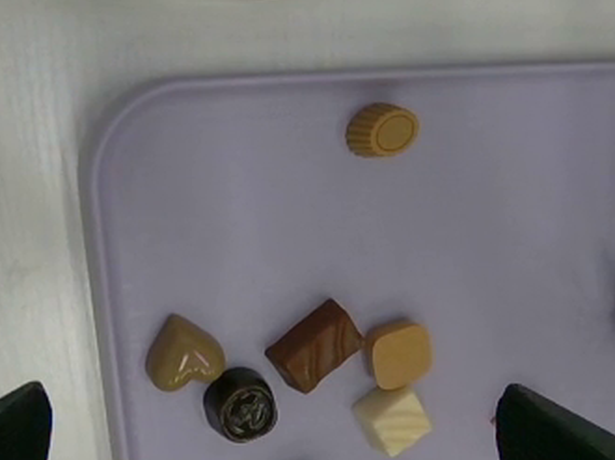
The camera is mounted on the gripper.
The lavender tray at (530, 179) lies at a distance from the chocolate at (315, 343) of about 12.2 centimetres.
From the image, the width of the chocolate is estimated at 2.3 centimetres.
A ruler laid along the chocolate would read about 3.5 centimetres.
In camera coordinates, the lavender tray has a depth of 31.7 centimetres.
